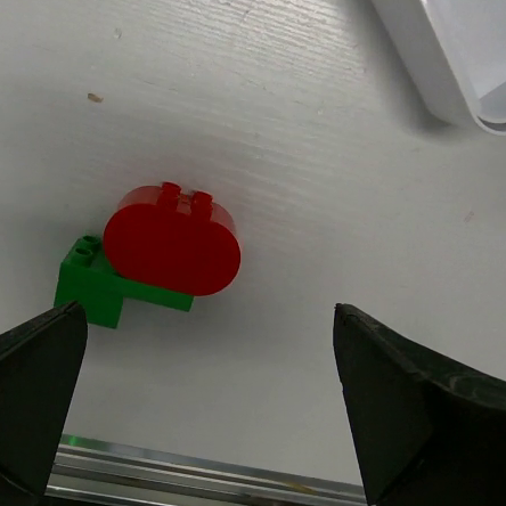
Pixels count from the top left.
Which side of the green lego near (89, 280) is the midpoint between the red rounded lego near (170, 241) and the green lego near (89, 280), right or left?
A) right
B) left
A) right
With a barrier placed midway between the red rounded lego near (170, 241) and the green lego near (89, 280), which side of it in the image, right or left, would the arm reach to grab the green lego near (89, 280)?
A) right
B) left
B) left
